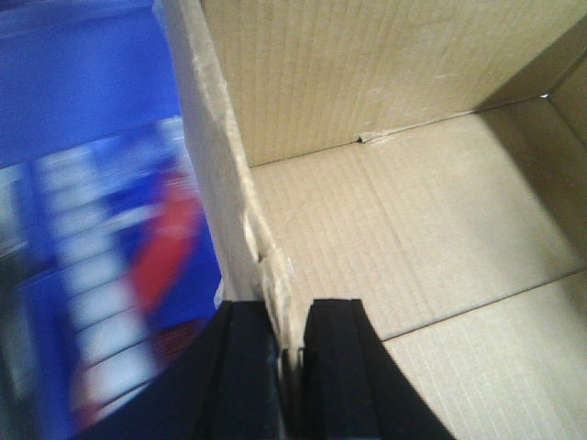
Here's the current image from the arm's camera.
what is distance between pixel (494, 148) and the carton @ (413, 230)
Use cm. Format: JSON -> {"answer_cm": 11.1}
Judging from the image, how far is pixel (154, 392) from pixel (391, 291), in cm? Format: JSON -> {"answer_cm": 25.3}
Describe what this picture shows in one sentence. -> A close-up of a brown cardboard box with its wall between dark gripper fingers, against a blurry blue, white and red background.
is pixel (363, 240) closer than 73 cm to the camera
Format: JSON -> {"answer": true}
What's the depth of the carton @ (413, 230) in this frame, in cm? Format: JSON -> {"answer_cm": 32.7}
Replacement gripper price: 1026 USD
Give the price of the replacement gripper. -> 1026 USD
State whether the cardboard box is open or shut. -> Open
